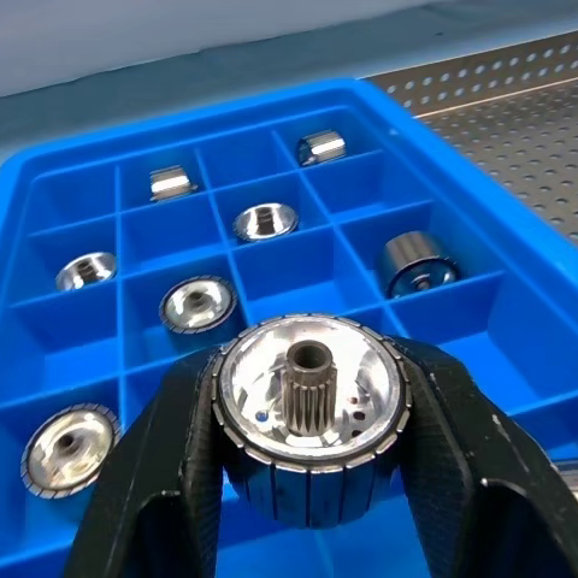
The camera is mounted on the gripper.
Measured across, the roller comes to 3 cm.
